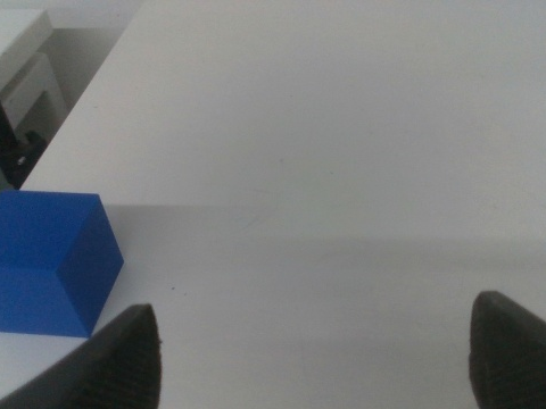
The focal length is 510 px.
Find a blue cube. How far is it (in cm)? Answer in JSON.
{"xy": [35, 261], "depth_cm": 21.3}
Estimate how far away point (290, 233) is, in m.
0.29
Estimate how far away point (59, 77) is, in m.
0.62
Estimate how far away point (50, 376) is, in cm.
8.4
